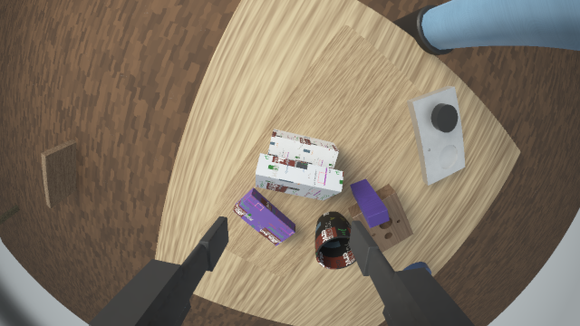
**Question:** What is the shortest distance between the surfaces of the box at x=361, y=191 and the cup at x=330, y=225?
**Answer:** 35mm

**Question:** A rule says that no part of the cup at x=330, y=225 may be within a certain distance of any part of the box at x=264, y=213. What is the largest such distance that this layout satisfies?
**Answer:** 36mm

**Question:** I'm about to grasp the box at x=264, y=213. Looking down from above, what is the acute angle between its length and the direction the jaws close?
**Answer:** 45 degrees

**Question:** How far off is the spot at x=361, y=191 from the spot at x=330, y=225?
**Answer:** 75mm

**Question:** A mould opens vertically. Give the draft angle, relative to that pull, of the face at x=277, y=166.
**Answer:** 51 degrees

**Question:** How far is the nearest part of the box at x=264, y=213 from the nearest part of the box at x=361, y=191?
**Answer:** 122mm

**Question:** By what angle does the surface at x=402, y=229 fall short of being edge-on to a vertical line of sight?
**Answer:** 90 degrees

